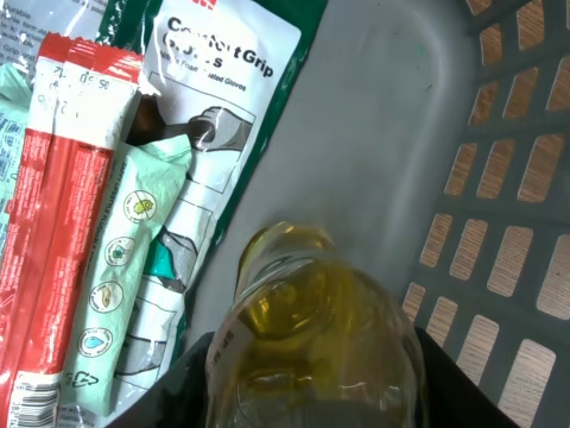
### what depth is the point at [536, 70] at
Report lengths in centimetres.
15.0 cm or so.

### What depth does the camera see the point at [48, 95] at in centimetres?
Estimated at 14.0 cm.

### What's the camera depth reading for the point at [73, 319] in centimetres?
Looks like 14.9 cm.

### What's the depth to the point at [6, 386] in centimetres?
It's 14.3 cm away.

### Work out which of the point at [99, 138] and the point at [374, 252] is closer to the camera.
The point at [99, 138] is in front.

